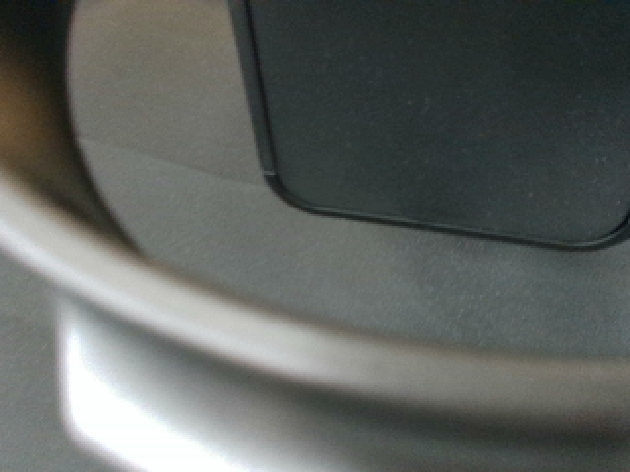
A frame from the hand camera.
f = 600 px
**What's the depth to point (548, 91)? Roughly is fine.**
6 inches

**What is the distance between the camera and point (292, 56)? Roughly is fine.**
6 inches

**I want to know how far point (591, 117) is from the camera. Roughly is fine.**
6 inches

